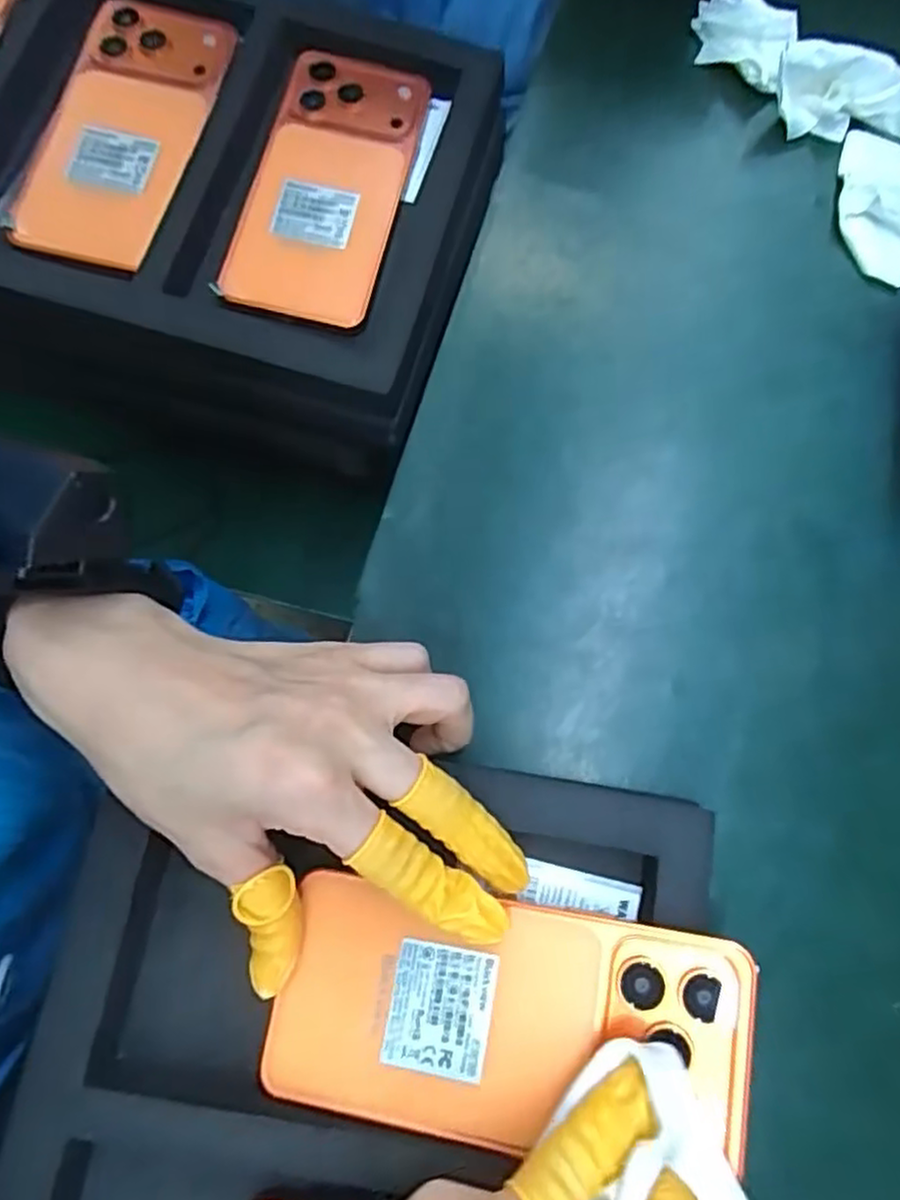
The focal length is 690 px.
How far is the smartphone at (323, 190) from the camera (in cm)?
37.7
